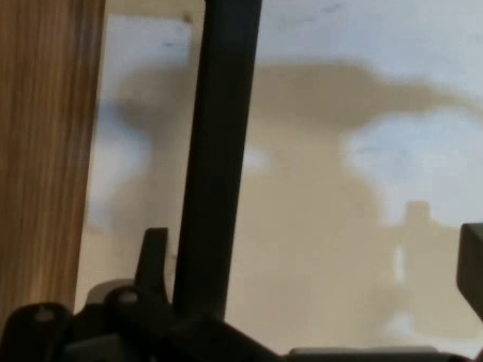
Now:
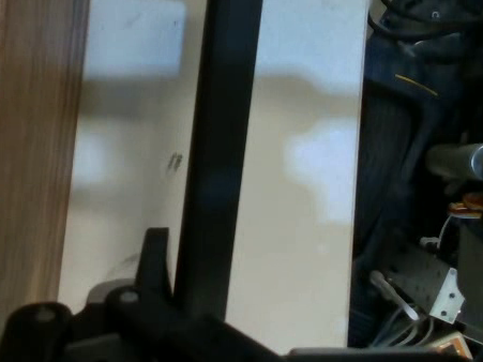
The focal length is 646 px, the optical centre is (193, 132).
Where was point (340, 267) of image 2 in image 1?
out of view
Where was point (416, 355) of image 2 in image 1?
on the gripper
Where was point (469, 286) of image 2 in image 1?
on the gripper
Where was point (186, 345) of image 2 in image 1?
on the gripper
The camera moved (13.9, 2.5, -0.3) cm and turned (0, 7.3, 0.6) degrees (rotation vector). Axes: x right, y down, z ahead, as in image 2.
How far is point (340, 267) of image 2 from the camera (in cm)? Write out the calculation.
Same point in image 1: out of view, so can't triangulate
Estimated depth ≈ 24.6 cm
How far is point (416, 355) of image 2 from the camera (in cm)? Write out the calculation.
Same point in image 1: it moves with the camera, so can't triangulate
Estimated depth ≈ 11.0 cm
